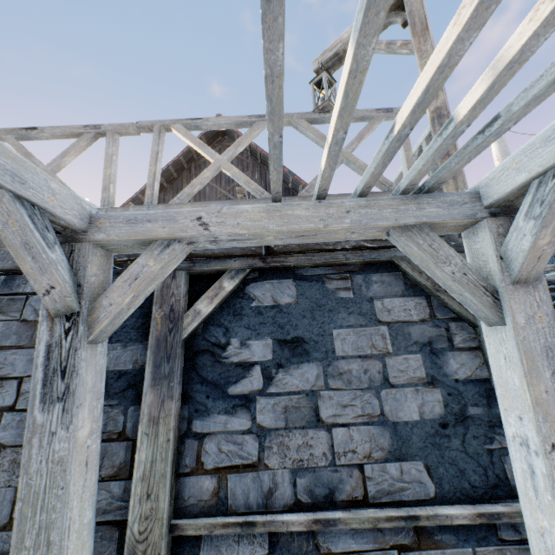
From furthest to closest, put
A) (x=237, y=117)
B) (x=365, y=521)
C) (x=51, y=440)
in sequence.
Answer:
(x=237, y=117) > (x=365, y=521) > (x=51, y=440)

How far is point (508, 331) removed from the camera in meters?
1.63

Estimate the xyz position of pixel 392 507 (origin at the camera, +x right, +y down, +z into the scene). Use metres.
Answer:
(0.80, 1.60, 1.93)

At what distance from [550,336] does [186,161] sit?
9.66 meters

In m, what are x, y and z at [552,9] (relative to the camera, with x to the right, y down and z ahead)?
(0.78, -0.76, 0.78)

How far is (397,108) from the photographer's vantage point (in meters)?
2.86

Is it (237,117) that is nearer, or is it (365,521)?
(365,521)

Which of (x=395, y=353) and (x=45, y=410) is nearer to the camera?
(x=45, y=410)

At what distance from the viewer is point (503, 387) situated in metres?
1.70

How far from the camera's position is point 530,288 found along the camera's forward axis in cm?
165

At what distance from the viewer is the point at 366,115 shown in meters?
2.86

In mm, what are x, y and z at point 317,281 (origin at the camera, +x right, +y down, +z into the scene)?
(376, 36, 2586)

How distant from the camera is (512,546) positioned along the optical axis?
6.03ft

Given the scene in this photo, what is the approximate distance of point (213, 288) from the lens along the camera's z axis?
2.50 meters

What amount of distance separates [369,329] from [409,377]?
0.48 metres

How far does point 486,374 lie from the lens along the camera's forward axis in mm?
2252

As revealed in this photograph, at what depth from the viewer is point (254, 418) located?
7.08 feet

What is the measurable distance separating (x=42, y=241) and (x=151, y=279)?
1.83 ft

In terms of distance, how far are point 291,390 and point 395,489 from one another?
3.19 feet

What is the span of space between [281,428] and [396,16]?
15.7ft

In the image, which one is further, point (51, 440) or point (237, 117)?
point (237, 117)

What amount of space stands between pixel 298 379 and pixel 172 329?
1123 millimetres

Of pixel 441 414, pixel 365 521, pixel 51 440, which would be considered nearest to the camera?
pixel 51 440
